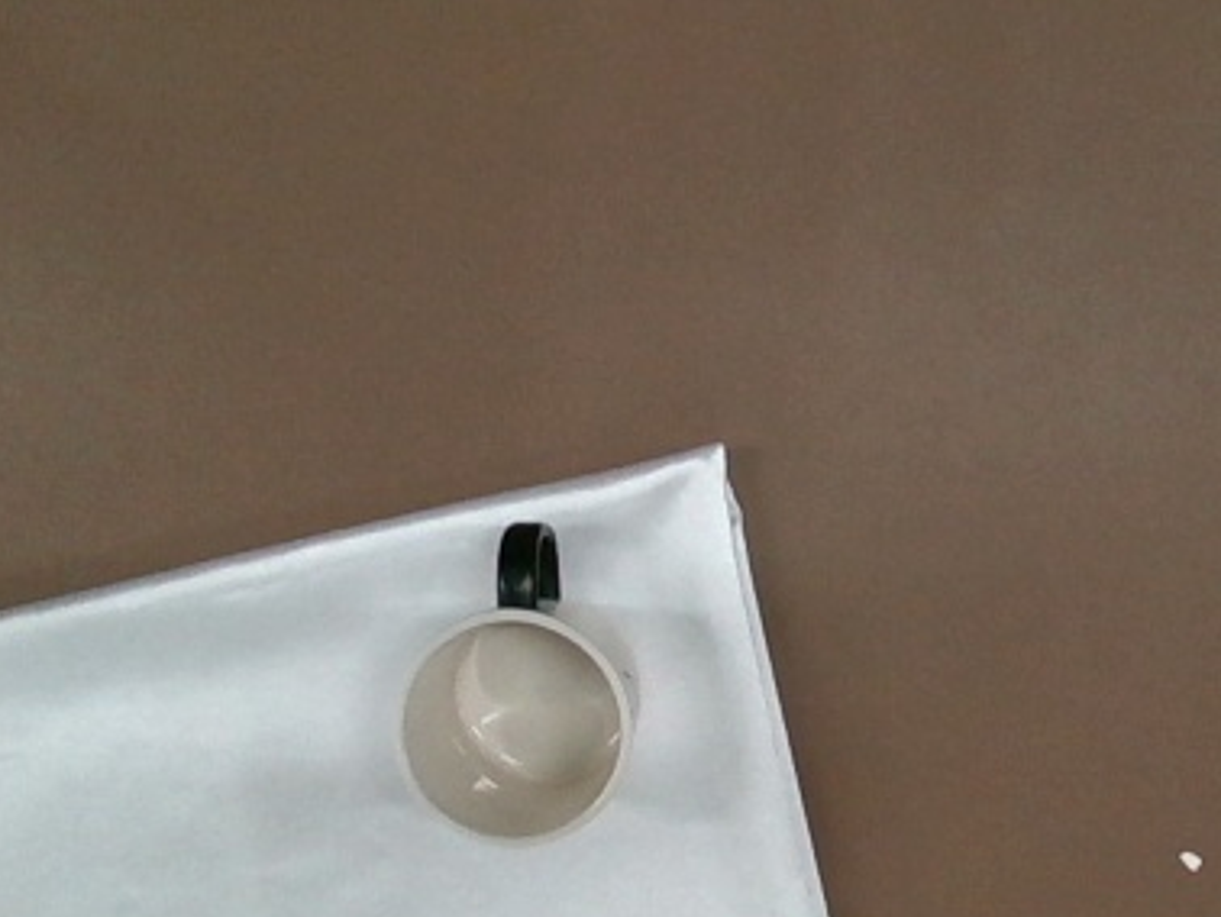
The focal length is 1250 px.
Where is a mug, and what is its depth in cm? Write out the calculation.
Pixel: (518, 718)
Opposite edges: (448, 640), (628, 754)
Size in the image = √((628 − 448)² + (754 − 640)²) = 213 px
Real size ≈ 9.8 cm
Depth = focal length × real size ÷ size in the image = 1250 × 9.8 ÷ 213 = 57.5 cm
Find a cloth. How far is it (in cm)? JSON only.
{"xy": [88, 847], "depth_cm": 57.8}
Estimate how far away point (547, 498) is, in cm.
56.3
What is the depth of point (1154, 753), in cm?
58.0
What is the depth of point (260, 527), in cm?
57.1
